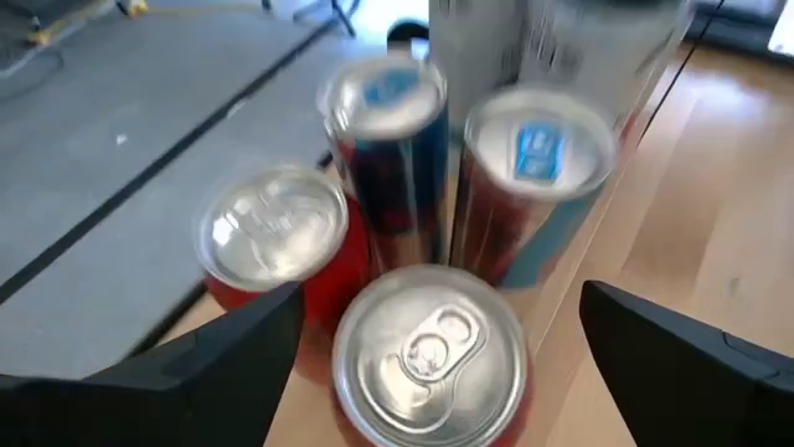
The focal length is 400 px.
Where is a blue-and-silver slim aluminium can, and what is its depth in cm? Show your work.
Location: (385, 94)
Endpoints: (344, 168), (447, 152)
Span in the image = sqrt((447 - 344)^2 + (168 - 152)^2) = 104 px
True span: about 4.5 cm
Depth = focal length * true span / span in the image = 400 * 4.5 / 104 = 17.3 cm
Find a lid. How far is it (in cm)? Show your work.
Location: (431, 365)
Endpoints: (334, 356), (526, 356)
Span in the image = 526 - 334 = 192 px
True span: about 5.5 cm
Depth = focal length * true span / span in the image = 400 * 5.5 / 192 = 11.5 cm
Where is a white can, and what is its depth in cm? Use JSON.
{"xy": [599, 51], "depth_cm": 16.0}
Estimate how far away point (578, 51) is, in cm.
16.3
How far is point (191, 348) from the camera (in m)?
0.067
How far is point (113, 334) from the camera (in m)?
1.165
